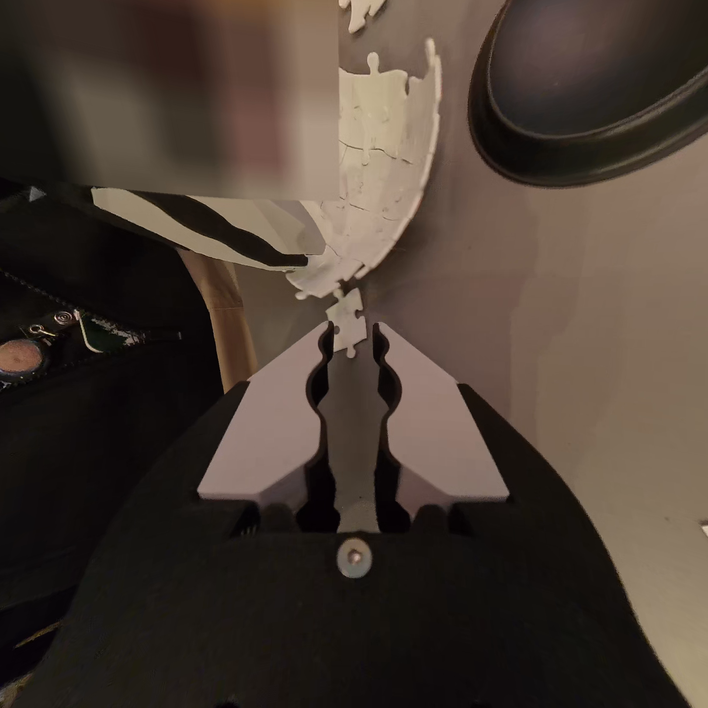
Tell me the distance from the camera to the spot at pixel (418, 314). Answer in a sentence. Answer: That's 14.9cm.
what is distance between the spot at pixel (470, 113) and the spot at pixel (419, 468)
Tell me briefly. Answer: Straight line: 14.7cm.
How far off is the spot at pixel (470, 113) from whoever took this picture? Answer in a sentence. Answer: The spot at pixel (470, 113) sits about 12.8cm away.
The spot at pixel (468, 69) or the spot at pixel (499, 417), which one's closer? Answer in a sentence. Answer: That's the spot at pixel (499, 417).
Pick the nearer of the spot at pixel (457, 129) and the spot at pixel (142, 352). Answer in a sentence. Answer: The spot at pixel (457, 129) is nearer.
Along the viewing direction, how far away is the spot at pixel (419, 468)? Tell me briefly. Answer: 6.9cm or so.
